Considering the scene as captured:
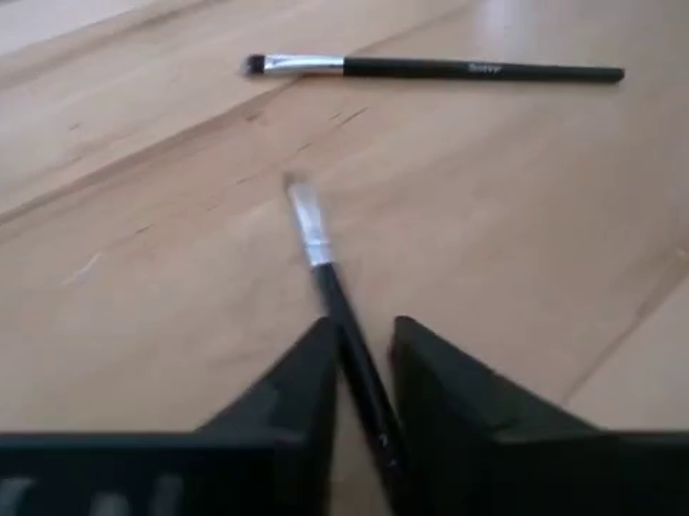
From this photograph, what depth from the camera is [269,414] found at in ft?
0.207

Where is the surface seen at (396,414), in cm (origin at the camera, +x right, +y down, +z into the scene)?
(1.0, 2.9, 8.7)

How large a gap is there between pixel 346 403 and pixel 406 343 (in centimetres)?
1.7

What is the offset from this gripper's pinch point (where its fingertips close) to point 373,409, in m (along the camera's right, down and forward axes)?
(0.000, 0.008, -0.025)

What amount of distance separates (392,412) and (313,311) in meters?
0.025

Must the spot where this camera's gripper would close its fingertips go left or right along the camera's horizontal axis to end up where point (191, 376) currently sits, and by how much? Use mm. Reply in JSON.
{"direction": "left", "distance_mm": 35}

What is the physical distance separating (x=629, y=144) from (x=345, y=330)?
0.090 metres

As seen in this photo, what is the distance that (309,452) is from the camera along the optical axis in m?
0.062

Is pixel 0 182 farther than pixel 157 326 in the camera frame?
Yes

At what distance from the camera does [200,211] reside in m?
0.110

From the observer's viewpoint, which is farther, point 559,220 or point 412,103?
point 412,103

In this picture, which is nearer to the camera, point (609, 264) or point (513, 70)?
point (609, 264)

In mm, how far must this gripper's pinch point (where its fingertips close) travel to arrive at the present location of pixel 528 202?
50

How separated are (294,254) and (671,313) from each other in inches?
3.00

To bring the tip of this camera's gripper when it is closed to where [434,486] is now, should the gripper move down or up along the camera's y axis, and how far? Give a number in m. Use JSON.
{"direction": "down", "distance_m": 0.019}

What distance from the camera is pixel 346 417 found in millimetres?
85

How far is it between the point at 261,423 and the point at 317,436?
0.041 ft

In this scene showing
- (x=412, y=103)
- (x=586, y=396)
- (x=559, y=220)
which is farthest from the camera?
(x=412, y=103)

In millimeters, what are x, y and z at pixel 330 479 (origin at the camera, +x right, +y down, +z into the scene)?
(-3, 41, 85)

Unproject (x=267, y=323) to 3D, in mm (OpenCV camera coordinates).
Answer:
(-16, 13, 94)

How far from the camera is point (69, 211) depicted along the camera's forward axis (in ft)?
0.366

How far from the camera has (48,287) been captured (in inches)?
3.88

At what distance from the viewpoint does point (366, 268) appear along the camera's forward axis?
0.101 meters

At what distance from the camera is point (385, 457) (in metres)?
0.082

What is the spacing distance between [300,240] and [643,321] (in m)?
0.071

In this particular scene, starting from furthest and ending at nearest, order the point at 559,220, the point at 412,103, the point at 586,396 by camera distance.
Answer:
the point at 412,103
the point at 559,220
the point at 586,396

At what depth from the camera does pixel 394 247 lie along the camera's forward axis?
104 millimetres
